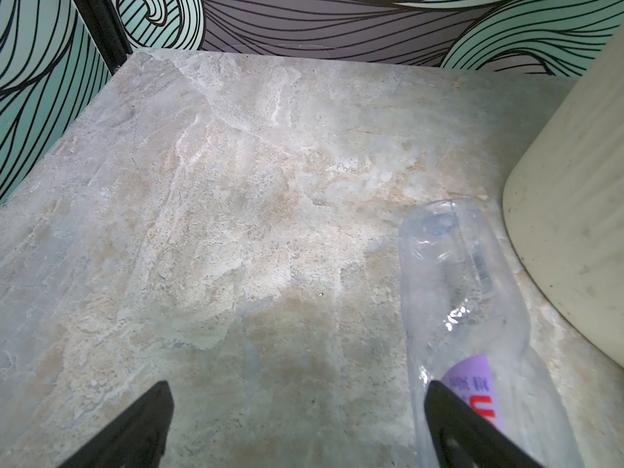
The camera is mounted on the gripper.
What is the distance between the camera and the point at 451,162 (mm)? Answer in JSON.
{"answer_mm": 251}
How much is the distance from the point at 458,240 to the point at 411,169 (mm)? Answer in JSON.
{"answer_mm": 74}
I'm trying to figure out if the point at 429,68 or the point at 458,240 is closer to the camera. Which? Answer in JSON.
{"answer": "point at 458,240"}
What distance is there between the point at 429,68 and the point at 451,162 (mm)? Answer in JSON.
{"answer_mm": 167}
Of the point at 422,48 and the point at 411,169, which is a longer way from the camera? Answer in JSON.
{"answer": "point at 422,48"}
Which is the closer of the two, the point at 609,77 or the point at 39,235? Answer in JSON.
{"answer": "point at 609,77"}
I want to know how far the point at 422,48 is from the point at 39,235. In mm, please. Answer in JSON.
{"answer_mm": 449}
